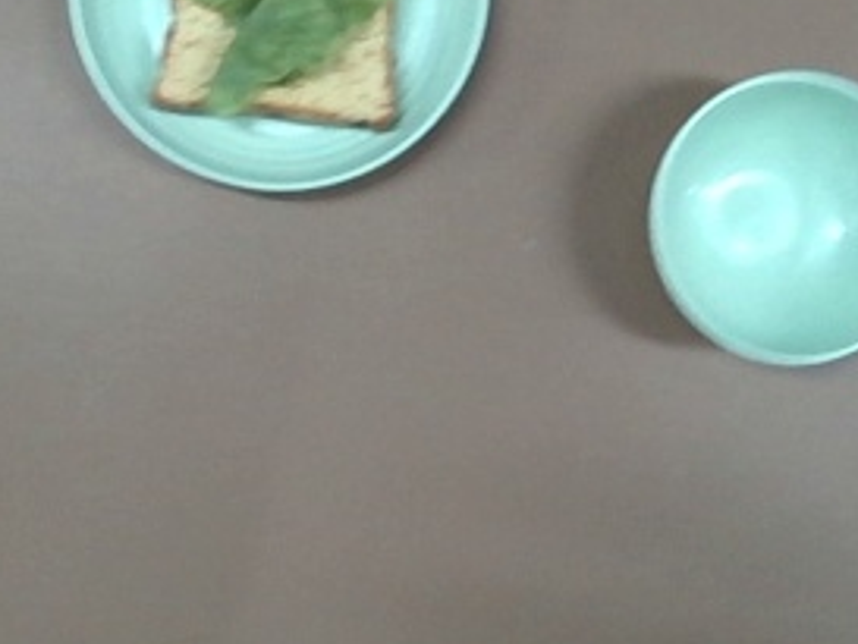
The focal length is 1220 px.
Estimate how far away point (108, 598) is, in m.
0.594
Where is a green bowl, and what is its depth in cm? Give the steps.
Location: (796, 190)
Edges: (796, 73), (796, 362)
Apparent span = 362 - 73 = 289 px
Real span ~ 13.6 cm
Distance from the camera = focal length * real span / apparent span = 1220 * 13.6 / 289 = 57.4 cm
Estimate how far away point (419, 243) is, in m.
0.605
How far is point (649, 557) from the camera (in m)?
0.608
